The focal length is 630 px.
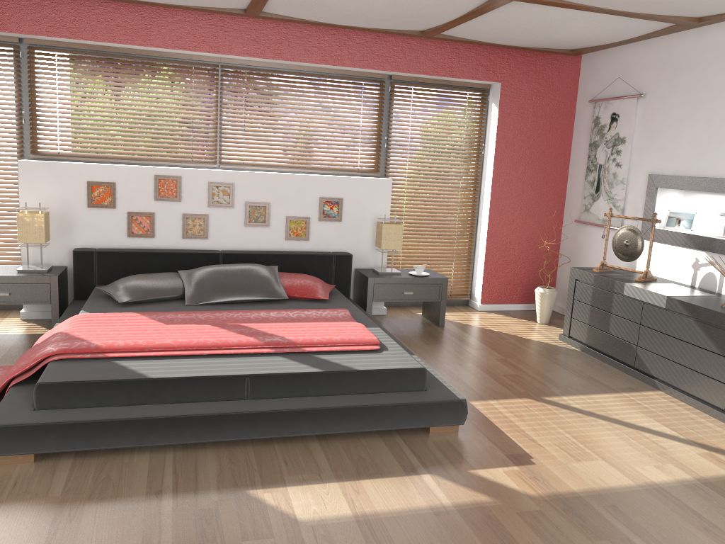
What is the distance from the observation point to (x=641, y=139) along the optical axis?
16.5ft

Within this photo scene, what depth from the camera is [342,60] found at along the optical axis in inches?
205

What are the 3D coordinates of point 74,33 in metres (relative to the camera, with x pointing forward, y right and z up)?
(4.64, -2.13, 1.76)

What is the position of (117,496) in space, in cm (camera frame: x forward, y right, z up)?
(246, -96, -88)

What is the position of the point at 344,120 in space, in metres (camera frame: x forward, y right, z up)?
(5.48, -0.16, 1.33)

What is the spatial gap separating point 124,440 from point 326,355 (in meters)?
1.09

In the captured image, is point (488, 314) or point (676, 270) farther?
point (488, 314)

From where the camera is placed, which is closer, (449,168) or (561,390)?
(561,390)

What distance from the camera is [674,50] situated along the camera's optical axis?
186 inches

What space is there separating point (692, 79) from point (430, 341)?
8.87 feet

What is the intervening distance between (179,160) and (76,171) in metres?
0.80

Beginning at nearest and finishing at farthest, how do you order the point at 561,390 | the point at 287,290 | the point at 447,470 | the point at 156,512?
the point at 156,512 < the point at 447,470 < the point at 561,390 < the point at 287,290

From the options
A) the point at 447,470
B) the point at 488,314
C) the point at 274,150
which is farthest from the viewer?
the point at 488,314

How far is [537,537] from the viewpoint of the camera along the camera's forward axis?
2.35 m

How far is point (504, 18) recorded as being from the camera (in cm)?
428

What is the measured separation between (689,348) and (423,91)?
316cm

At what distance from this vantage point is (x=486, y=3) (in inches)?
157

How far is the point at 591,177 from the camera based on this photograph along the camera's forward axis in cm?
563

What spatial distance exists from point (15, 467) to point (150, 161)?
10.0 ft

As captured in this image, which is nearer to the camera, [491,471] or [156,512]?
[156,512]

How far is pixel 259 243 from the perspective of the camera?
205 inches

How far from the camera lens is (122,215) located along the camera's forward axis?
4.87 m

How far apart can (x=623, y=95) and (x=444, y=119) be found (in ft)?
4.98
